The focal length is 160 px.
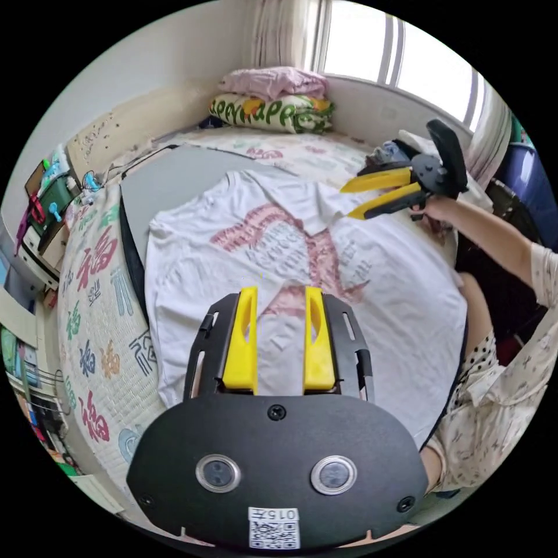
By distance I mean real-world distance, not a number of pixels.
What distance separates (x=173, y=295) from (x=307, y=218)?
36.2 centimetres

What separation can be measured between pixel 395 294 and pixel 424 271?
16.1cm

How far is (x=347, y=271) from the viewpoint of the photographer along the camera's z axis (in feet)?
1.083

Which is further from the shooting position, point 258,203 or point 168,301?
point 258,203

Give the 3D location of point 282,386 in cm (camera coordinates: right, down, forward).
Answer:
(0.4, 15.9, 22.8)

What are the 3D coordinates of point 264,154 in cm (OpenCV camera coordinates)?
(-7.8, -65.3, 66.5)

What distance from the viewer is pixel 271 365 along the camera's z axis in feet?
0.796

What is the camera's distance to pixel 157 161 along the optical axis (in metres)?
0.691

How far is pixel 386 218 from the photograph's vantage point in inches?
17.60

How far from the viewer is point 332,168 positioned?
0.629m

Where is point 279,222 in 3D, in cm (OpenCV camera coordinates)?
(-0.1, -15.3, 38.7)

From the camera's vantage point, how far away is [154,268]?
12.51 inches

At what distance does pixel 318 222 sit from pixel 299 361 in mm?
325

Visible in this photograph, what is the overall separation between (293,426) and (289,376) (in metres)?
0.218

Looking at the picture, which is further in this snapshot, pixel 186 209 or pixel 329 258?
pixel 186 209

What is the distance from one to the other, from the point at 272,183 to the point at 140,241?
1.468ft

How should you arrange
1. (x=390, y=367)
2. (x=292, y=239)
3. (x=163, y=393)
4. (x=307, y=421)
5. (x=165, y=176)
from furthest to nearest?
1. (x=165, y=176)
2. (x=292, y=239)
3. (x=390, y=367)
4. (x=163, y=393)
5. (x=307, y=421)

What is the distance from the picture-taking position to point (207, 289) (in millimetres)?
300

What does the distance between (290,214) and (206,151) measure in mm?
782

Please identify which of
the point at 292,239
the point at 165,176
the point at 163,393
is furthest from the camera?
the point at 165,176

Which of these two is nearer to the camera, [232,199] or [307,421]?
[307,421]

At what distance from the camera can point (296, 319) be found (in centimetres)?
27.9

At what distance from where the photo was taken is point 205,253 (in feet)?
1.110
